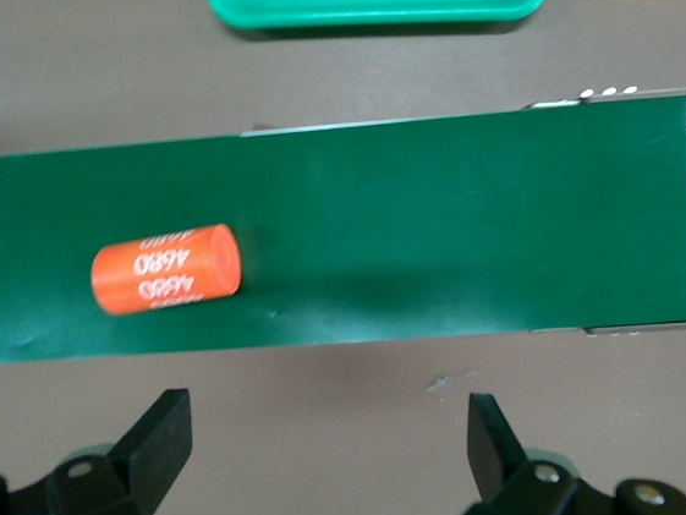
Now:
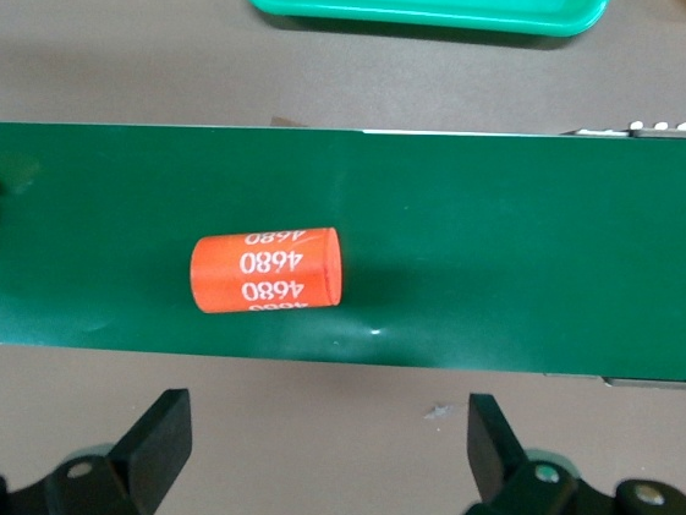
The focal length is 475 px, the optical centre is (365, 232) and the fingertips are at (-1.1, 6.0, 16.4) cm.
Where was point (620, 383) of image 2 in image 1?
[600, 332]
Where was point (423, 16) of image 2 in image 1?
[382, 15]
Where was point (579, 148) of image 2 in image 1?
[534, 120]
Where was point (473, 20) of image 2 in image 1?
[428, 14]
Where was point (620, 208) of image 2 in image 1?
[578, 170]
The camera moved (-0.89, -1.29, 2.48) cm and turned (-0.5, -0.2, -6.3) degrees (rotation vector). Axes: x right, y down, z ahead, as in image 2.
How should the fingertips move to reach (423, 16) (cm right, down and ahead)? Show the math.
Match in image 1: (382, 15)
Lens distortion: small, but the shift is too small to rely on once the turn is undone
Depth by eye ≈ 32.1 cm
Right of the camera = (x − centre x) × depth ÷ focal length = (423 − 365) × 32.1 ÷ 475 = 3.9 cm
Down from the camera = (y − centre y) × depth ÷ focal length = (16 − 232) × 32.1 ÷ 475 = -14.6 cm
Offset = (right, down, depth) − fingertips = (3.9, -14.6, 32.1) − (-1.1, 6.0, 16.4) = (5.0, -20.6, 15.7) cm
Would closing now pinch that exact spot? no
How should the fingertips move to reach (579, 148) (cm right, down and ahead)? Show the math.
Match in image 1: (534, 120)
Lens distortion: small
Corrected for the turn = (534, 120) rotated by (0.5, 0.2, 6.3) degrees = (548, 135)
Disparity in x = 548 − 579 = -31 px
Pixels from centre = 548 − 365 = 183 px
Depth = (focal length × move right − pixels from centre × move ahead) ÷ disparity = (475 × (-0.89) − 183 × 2.48) ÷ (-31) = (-422.75 − 453.84) ÷ (-31) = -876.59 ÷ (-31) = 28.3 cm
Right of the camera = (x − centre x) × depth ÷ focal length = (579 − 365) × 28.3 ÷ 475 = 12.7 cm
Down from the camera = (y − centre y) × depth ÷ focal length = (148 − 232) × 28.3 ÷ 475 = -5.0 cm
Offset = (right, down, depth) − fingertips = (12.7, -5.0, 28.3) − (-1.1, 6.0, 16.4) = (13.8, -11.0, 11.9) cm
Would closing now pinch that exact spot? no
